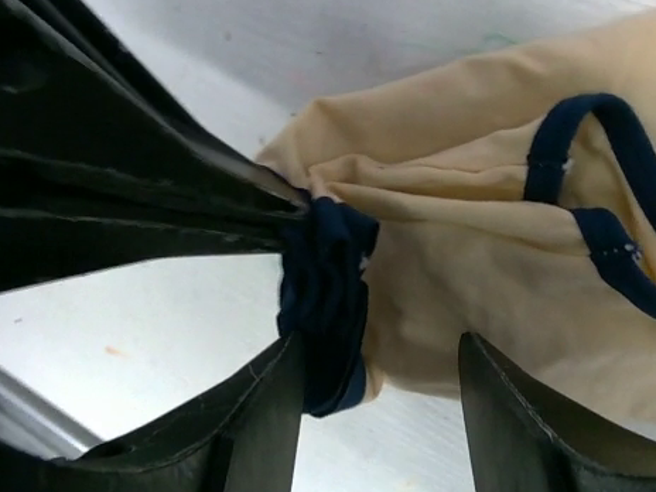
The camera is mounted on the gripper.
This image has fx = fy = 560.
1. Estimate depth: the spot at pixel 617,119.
110mm
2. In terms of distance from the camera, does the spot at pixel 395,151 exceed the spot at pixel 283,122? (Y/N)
N
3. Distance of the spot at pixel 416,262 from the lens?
134mm
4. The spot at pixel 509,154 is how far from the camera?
121mm
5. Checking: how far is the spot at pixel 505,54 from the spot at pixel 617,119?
28mm
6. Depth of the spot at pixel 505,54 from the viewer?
120mm
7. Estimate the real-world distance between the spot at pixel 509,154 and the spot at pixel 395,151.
28mm
